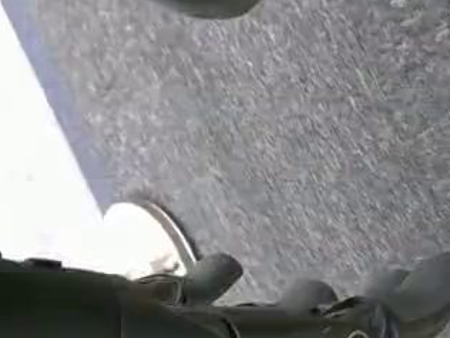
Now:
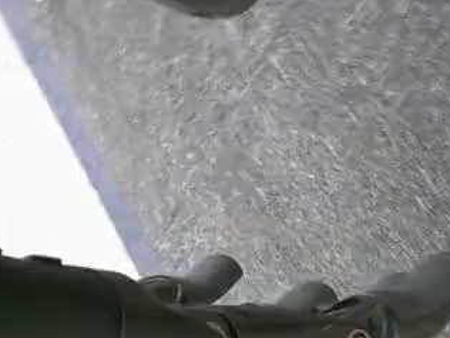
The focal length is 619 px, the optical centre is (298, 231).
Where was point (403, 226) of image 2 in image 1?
[334, 123]
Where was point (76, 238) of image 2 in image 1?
[4, 103]
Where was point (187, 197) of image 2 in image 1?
[123, 72]
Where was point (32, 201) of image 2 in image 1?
out of view
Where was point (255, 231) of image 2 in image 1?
[190, 114]
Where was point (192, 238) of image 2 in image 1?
[127, 115]
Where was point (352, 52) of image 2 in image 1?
out of view
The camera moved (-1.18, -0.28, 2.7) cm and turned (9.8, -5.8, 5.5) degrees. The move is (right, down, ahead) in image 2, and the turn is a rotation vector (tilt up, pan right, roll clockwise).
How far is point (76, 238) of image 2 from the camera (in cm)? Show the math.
Same point in image 1: (4, 103)
Lens distortion: small
Without the rotation = (4, 103) rotated by (-9.8, 5.8, -5.5) degrees = (76, 238)
Disparity in x = 76 - 76 = 0 px, too small to triangulate
Depth ≈ 164.4 cm
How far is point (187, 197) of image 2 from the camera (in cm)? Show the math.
Same point in image 1: (123, 72)
Lens distortion: small
Without the rotation = (123, 72) rotated by (-9.8, 5.8, -5.5) degrees = (184, 197)
Disparity in x = 184 - 187 = -3 px, too small to triangulate
Depth ≈ 115.9 cm
